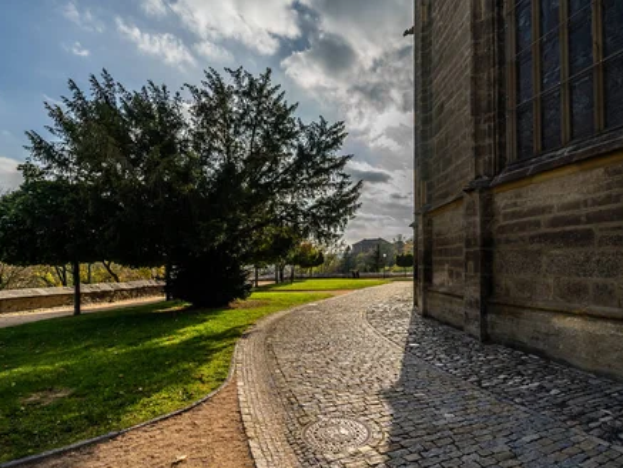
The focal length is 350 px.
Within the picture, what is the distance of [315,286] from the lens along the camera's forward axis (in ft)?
94.6

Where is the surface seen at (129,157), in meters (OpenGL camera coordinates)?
(-5.87, 2.48, -11.99)

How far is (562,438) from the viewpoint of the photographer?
3007 mm

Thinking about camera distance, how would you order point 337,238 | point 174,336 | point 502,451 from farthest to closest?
1. point 337,238
2. point 174,336
3. point 502,451

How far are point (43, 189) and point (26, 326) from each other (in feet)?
15.7

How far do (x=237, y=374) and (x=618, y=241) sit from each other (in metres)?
5.98

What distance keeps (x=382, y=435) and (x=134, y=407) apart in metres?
2.96

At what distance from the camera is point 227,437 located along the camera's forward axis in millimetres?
3528

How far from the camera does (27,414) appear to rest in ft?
13.9

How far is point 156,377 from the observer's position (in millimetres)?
5501

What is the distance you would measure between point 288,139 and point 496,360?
12076mm

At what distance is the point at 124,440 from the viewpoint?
3555 mm

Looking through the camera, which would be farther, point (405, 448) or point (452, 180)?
point (452, 180)

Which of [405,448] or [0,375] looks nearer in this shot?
[405,448]

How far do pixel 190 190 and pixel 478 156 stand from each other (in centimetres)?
868

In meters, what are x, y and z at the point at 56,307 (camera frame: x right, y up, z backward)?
(-11.55, -3.38, -17.03)

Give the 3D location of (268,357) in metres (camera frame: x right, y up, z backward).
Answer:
(-0.76, -2.31, -6.56)

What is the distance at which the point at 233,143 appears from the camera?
14.7m

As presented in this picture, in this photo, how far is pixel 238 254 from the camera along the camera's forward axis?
1504cm

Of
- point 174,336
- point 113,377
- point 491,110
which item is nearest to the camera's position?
point 113,377

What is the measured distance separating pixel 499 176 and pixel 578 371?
12.2 feet

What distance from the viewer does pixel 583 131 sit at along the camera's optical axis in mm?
5390

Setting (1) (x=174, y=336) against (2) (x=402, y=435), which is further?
(1) (x=174, y=336)
